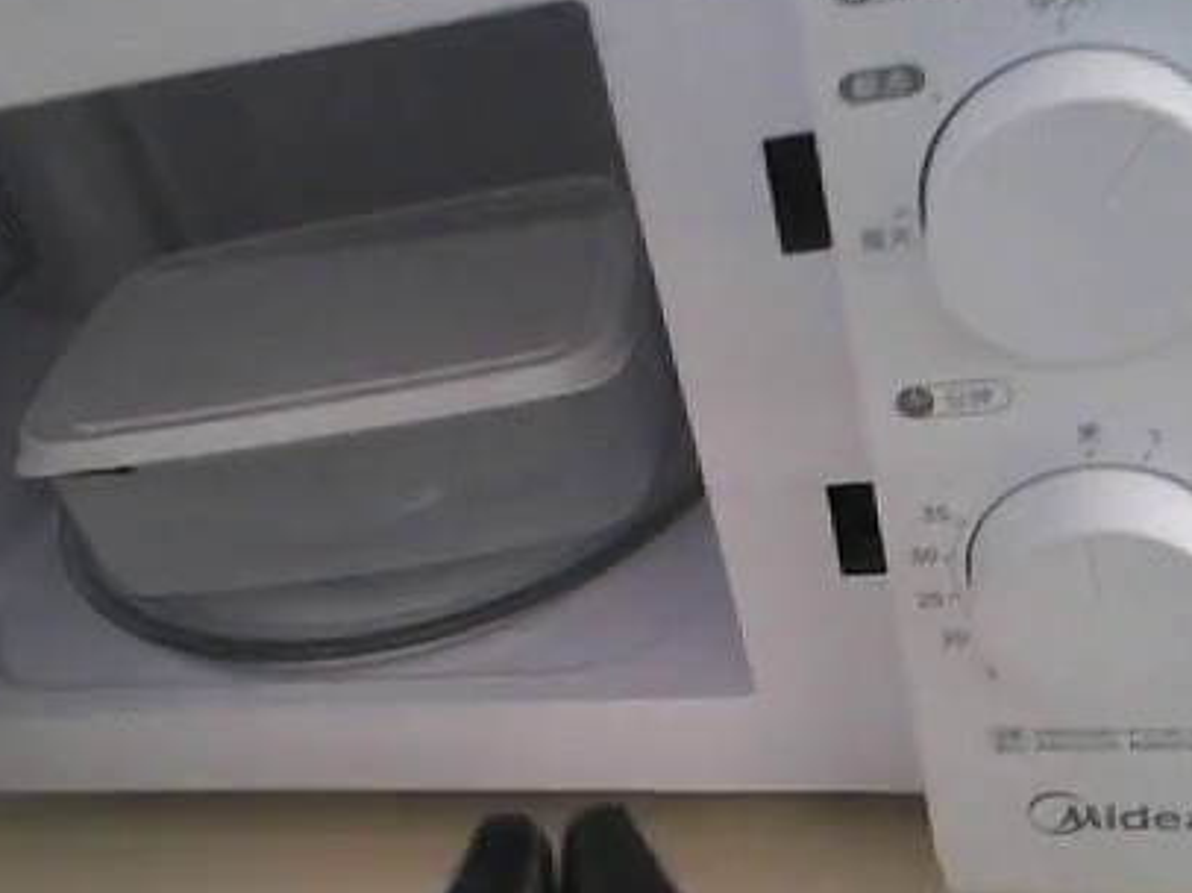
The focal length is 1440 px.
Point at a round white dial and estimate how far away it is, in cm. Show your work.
Pixel: (1084, 171)
Edges: (1083, 48), (1083, 362)
Size in the image = 362 - 48 = 314 px
Physical size ~ 4.9 cm
Distance = focal length * physical size / size in the image = 1440 * 4.9 / 314 = 22.5 cm
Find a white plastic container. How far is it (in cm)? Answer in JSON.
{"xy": [362, 427], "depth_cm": 38.6}
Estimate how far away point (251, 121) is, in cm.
59.8
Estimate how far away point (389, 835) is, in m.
0.433
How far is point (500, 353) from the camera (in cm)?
39.3
